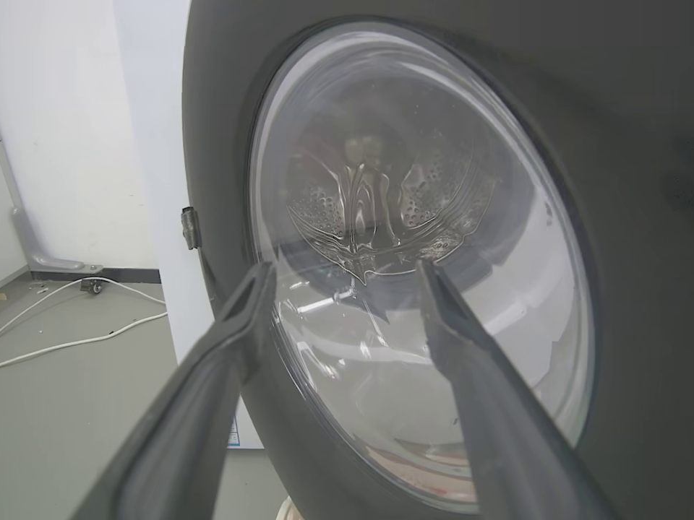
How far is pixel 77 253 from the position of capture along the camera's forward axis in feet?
3.594

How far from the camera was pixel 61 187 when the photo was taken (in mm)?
994

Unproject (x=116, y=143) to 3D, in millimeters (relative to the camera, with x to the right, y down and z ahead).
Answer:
(-618, -313, 939)

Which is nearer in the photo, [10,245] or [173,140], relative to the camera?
[173,140]

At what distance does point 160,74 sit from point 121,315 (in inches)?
33.58

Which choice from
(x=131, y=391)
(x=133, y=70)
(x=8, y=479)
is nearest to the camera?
(x=133, y=70)

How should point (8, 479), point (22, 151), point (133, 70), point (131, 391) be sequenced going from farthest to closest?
point (22, 151) > point (131, 391) > point (8, 479) > point (133, 70)

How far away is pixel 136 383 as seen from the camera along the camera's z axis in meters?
0.783

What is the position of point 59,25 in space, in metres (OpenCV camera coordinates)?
(-0.683, -0.557, 0.801)

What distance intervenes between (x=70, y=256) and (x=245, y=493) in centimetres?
95.1

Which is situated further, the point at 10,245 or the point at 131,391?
the point at 10,245

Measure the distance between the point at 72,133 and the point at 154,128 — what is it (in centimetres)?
78.8

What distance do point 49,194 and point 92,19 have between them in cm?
50.0

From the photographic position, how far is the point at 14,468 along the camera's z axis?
23.61 inches

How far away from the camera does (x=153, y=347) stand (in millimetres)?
883

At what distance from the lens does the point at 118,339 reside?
0.904 meters

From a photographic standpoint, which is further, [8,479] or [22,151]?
[22,151]

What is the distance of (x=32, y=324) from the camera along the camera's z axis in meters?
0.938

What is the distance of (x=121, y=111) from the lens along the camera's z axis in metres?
0.895

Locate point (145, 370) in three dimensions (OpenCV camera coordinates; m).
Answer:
(-0.459, 0.252, 0.814)

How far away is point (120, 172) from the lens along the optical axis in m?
0.978

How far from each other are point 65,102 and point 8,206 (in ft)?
1.188

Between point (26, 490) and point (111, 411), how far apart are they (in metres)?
0.173
